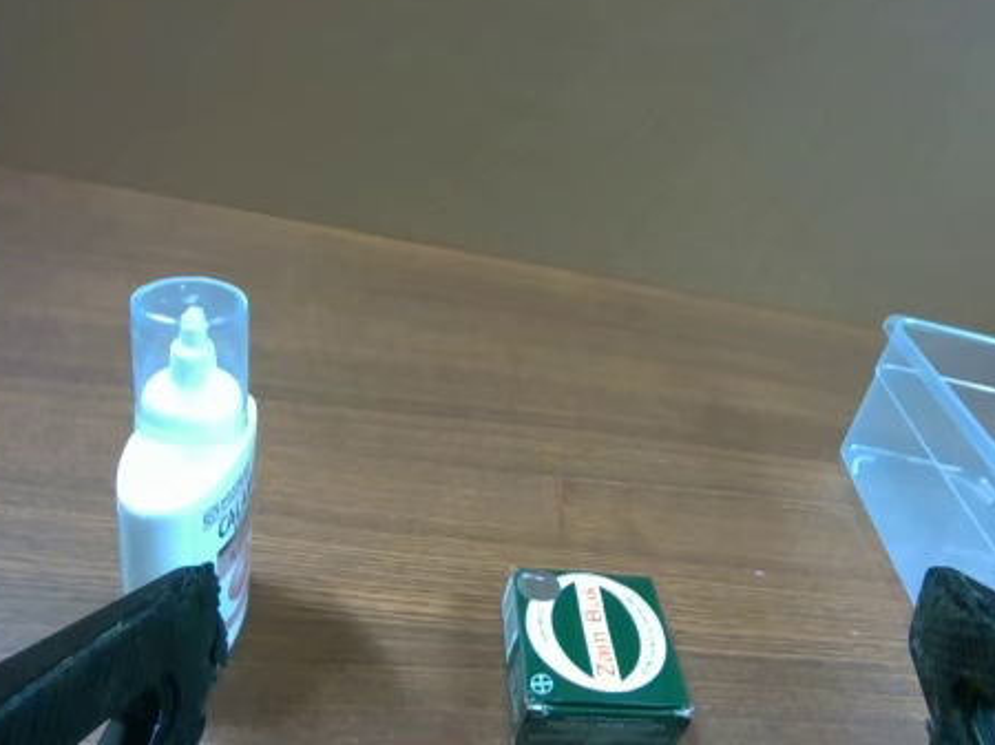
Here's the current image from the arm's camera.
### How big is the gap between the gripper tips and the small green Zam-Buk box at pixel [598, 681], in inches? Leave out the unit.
7.0

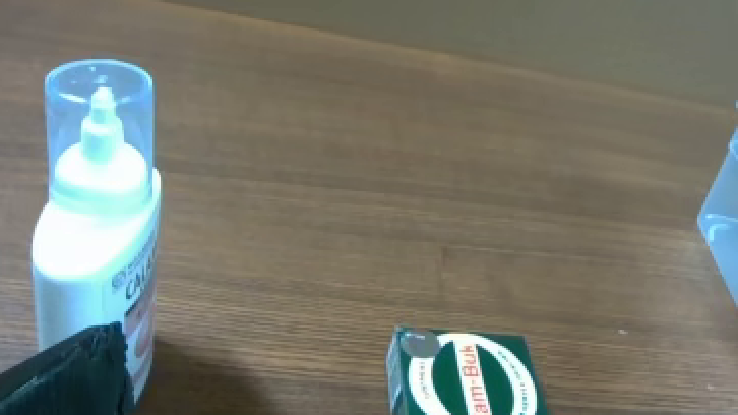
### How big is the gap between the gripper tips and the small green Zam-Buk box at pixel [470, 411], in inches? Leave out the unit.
7.2

